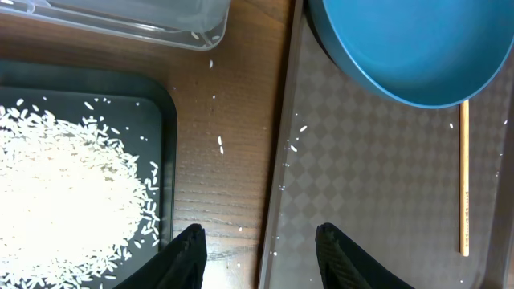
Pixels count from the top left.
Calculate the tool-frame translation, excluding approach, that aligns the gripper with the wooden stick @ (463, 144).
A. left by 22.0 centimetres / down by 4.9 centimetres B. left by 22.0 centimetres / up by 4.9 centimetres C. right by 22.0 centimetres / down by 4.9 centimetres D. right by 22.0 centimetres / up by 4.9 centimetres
C. right by 22.0 centimetres / down by 4.9 centimetres
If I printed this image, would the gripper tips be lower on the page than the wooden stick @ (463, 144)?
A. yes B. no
A. yes
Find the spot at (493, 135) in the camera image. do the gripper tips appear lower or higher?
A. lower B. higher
A. lower
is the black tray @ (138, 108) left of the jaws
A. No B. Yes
B. Yes
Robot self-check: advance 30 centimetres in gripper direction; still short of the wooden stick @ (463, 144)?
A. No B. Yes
A. No
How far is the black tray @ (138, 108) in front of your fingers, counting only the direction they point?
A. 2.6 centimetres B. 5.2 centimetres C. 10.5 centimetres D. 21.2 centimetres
C. 10.5 centimetres
